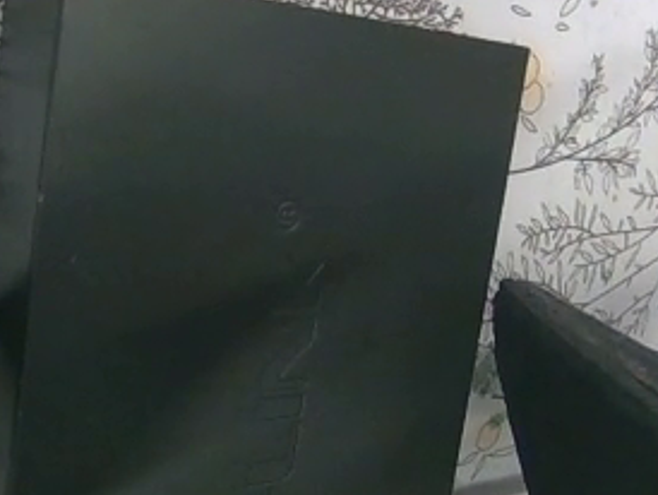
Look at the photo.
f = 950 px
Camera-to-spot at (176, 248) range? [cm] Digits only. 14.7
Need the farther of the spot at (291, 311) and the spot at (517, 265) from the camera. spot at (517, 265)
i need the depth for the spot at (481, 481)
[cm] Digits only. 25.3
Checking: how far is the spot at (623, 476) from my camera right now? [cm] Digits only. 10.4
